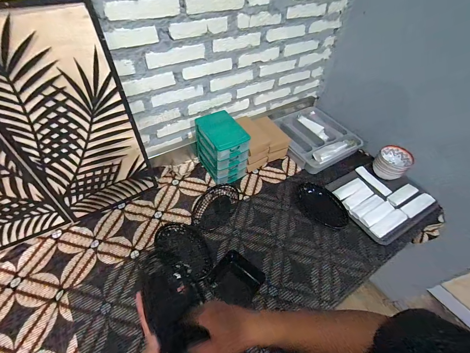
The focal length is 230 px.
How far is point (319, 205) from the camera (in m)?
0.82
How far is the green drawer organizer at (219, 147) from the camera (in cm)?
88.5
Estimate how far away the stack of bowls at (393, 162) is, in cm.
92.2
